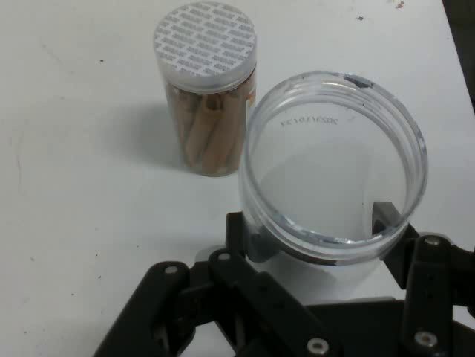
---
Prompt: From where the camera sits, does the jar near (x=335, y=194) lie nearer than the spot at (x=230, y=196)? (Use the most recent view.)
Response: yes

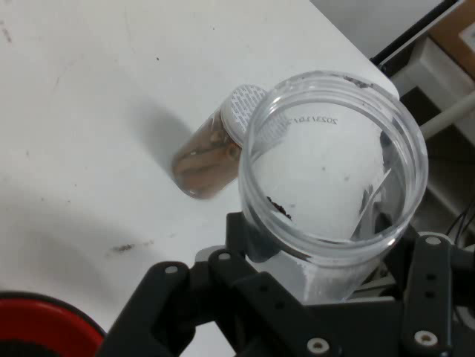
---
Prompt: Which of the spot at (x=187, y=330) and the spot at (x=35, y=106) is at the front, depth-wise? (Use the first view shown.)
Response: spot at (x=187, y=330)

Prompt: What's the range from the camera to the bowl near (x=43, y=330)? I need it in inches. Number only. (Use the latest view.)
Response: 11.9

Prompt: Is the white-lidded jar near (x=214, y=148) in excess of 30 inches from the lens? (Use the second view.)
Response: no

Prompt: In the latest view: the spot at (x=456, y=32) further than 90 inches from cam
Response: no

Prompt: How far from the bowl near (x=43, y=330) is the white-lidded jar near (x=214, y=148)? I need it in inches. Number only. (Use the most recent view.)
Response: 7.8

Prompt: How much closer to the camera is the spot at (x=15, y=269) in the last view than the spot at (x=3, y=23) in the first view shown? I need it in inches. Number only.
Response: 4.3

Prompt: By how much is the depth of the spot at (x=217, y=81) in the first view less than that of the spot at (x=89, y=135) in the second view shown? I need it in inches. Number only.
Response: 6.4

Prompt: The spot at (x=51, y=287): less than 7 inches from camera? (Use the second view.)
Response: no

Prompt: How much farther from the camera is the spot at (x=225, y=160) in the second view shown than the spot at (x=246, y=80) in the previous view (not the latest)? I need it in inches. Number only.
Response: 5.0

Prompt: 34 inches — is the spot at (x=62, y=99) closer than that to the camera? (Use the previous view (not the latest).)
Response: yes

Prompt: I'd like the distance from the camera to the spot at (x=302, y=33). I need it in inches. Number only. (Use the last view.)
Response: 28.3

